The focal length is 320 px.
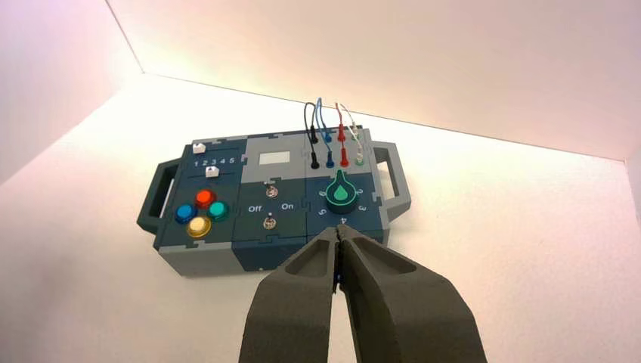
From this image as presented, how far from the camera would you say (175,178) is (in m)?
0.497

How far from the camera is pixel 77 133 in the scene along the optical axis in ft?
2.429

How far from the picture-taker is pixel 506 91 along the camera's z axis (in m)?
0.549

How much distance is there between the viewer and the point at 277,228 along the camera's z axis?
1.401 feet

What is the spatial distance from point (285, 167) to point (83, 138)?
54.4cm

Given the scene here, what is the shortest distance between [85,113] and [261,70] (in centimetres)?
45.0

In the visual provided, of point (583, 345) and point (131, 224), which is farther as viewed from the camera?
point (131, 224)

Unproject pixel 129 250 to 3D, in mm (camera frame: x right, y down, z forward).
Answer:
(-311, 117, 524)

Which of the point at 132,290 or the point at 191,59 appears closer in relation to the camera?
the point at 132,290

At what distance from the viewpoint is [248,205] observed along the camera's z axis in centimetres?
45.4

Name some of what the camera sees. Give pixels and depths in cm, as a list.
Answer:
- box (207, 259): 43.7 cm
- green knob (340, 193): 43.8 cm
- bottom switch (267, 222): 43.3 cm
- like toggle (269, 193): 46.6 cm

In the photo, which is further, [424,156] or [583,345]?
[424,156]

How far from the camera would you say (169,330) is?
43.5 cm

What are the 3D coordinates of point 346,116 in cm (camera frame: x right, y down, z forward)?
(6.0, -13.8, 70.0)

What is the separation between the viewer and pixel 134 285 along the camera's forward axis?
482mm

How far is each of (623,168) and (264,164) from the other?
61.0cm

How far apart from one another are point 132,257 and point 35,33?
52.0 centimetres

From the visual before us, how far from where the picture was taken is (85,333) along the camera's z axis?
44.1cm
